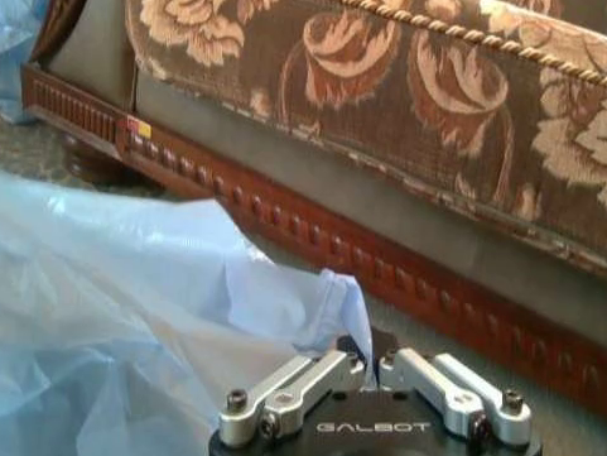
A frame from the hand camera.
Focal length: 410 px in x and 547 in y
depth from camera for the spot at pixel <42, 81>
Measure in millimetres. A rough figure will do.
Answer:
860 millimetres.
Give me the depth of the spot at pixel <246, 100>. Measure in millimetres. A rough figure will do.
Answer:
631 millimetres.
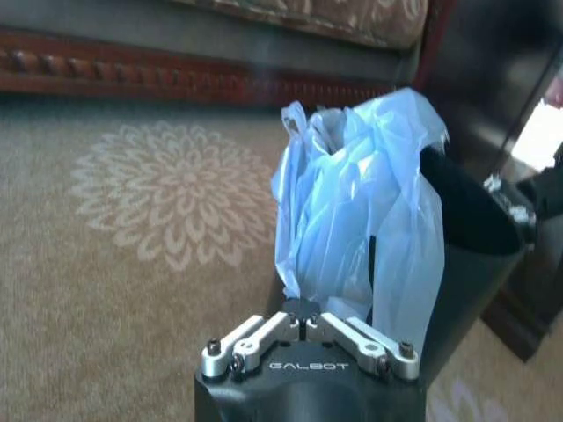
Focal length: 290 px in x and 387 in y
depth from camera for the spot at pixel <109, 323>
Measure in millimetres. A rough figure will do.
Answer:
391 millimetres.
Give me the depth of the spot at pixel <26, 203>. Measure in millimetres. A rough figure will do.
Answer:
472 millimetres.
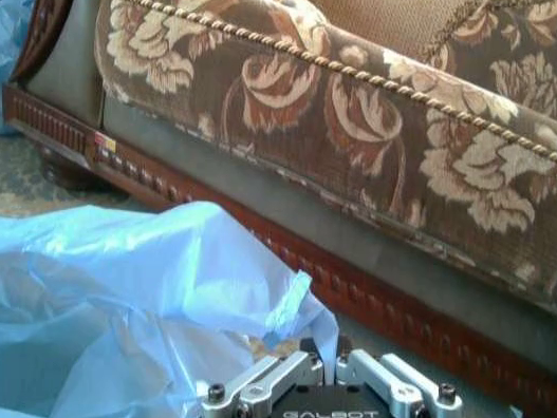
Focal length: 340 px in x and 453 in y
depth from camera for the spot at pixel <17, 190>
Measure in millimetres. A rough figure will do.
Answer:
852 millimetres.
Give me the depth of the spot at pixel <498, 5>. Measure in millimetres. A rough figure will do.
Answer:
1066 millimetres.
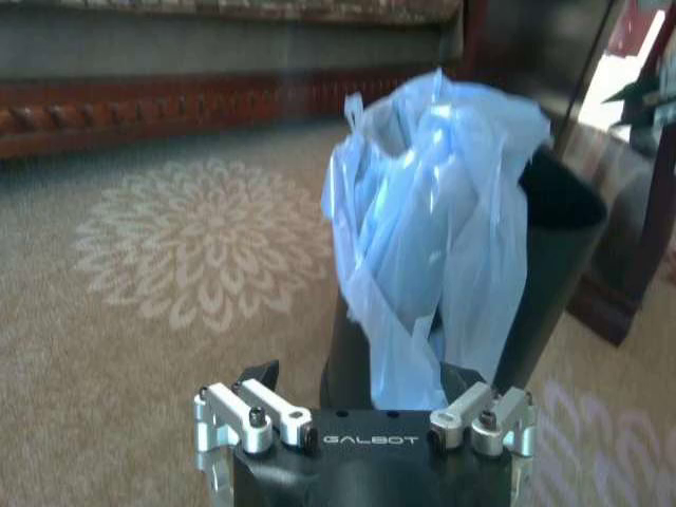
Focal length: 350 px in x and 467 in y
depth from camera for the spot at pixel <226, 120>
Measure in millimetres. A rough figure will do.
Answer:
759 millimetres.
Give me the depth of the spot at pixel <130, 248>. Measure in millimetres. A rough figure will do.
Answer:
565 millimetres.
